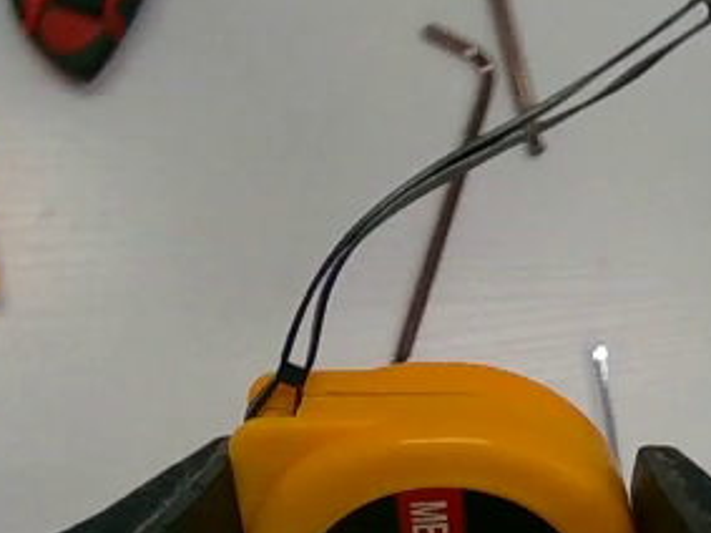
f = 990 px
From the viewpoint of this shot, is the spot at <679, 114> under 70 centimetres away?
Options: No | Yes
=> Yes
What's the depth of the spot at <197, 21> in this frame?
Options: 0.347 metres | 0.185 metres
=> 0.347 metres
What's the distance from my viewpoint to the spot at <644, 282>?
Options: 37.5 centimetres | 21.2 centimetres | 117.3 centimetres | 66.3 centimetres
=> 37.5 centimetres
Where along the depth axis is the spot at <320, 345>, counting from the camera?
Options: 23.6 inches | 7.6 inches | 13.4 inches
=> 13.4 inches
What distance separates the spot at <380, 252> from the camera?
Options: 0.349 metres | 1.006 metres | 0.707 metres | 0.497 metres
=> 0.349 metres
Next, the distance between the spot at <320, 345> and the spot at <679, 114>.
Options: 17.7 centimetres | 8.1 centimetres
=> 17.7 centimetres
